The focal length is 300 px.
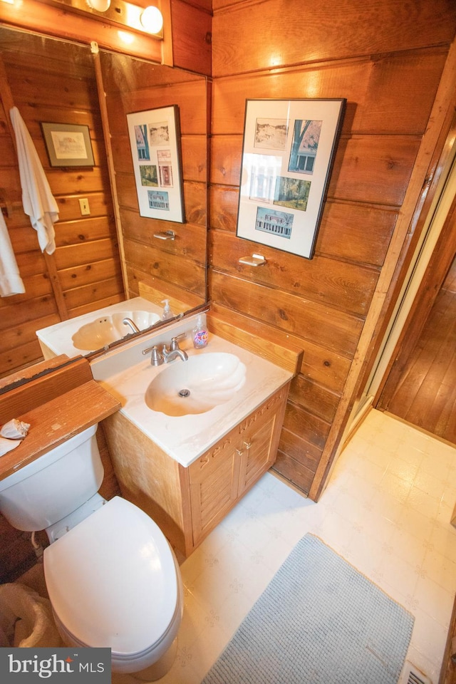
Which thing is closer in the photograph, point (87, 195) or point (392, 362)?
point (87, 195)

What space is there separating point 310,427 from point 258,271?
80 centimetres

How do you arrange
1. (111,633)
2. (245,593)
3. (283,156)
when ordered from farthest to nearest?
(245,593)
(283,156)
(111,633)

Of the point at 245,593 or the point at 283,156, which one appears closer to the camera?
the point at 283,156

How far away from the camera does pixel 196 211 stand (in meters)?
1.35

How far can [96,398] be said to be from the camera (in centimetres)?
107

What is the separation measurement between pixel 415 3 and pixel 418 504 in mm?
2112

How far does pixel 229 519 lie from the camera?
61.9 inches

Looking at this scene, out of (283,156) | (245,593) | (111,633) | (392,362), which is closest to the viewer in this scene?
(111,633)

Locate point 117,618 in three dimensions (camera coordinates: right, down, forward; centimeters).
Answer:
(-32, 80, 86)

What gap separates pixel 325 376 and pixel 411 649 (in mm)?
1120

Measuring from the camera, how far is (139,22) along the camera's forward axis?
3.10 feet

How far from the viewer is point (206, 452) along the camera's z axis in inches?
40.8

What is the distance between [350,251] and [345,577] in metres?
1.45

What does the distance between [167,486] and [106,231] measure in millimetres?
968

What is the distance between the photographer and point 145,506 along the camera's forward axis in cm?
136

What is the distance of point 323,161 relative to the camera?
0.95 metres

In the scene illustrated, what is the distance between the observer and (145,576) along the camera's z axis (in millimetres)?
936

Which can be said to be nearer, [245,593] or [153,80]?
[153,80]

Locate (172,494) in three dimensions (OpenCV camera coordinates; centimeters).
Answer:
(-21, 57, 110)

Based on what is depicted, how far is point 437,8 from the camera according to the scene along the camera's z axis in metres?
0.71

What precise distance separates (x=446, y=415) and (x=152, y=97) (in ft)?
8.67

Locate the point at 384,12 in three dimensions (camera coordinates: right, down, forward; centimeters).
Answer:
(41, -86, 77)
